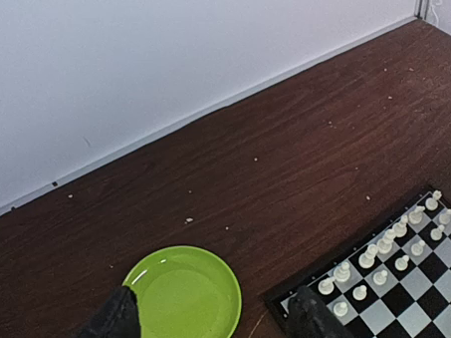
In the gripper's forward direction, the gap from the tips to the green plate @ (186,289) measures 200 millimeters.
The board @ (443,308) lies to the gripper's right.
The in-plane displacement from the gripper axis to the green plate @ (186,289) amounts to 32 millimeters to the left and 245 millimeters down.
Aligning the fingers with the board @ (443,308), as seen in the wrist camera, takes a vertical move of 214 millimeters down.
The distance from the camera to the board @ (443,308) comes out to 280 millimeters.
